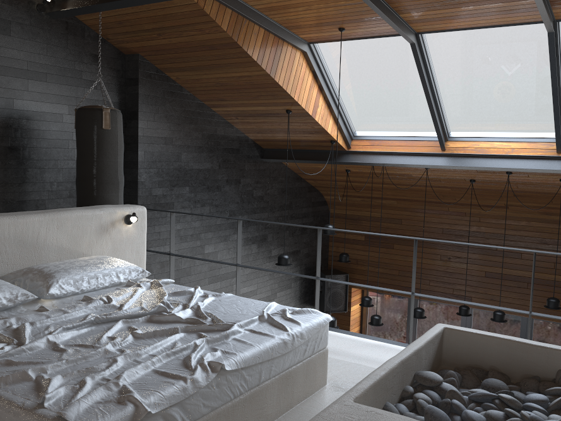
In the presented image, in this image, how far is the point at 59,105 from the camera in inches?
222

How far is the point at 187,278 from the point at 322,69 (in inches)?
122

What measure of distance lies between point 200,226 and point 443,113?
334cm

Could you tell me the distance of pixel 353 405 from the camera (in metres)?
2.21

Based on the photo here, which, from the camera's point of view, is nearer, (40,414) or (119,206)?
(40,414)

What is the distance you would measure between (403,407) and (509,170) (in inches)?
181

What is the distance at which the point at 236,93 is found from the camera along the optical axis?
21.7ft

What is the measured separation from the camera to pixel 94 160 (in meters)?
5.12

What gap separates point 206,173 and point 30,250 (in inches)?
143

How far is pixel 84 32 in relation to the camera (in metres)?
5.83

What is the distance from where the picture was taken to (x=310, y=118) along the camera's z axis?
22.3 ft

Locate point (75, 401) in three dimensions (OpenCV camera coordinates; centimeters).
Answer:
(-74, 69, 203)

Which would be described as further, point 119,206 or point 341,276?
point 341,276

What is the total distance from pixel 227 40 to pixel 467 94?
280 cm

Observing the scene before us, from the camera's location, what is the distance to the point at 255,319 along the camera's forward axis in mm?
3082

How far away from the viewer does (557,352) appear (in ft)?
9.71

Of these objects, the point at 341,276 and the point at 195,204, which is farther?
the point at 341,276

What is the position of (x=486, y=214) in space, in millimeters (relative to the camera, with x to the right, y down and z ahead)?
(3185, 59, 8601)

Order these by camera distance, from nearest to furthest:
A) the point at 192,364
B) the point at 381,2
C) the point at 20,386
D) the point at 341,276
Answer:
1. the point at 20,386
2. the point at 192,364
3. the point at 381,2
4. the point at 341,276

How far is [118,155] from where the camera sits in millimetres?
5247

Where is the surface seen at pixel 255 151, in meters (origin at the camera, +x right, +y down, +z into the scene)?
(-0.36, -0.87, 8.18)

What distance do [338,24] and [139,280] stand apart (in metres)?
3.37

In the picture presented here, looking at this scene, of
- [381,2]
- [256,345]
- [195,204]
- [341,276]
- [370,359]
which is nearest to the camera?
[256,345]
